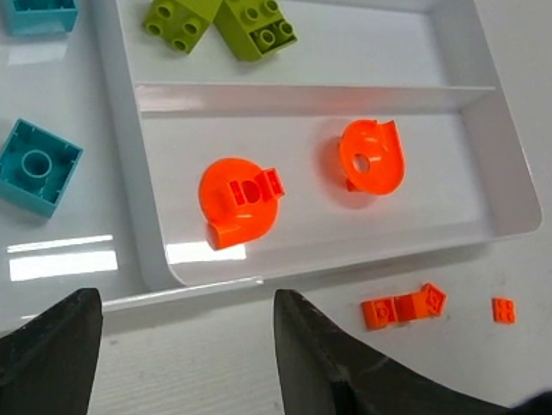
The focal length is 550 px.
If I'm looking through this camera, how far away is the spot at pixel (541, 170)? 0.452 m
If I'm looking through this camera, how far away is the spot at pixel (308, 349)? 0.102 m
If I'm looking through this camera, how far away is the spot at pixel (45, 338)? 0.099 m
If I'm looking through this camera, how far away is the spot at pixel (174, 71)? 0.308 m
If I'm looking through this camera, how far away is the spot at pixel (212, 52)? 0.324 m
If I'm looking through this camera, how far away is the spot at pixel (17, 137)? 0.237 m
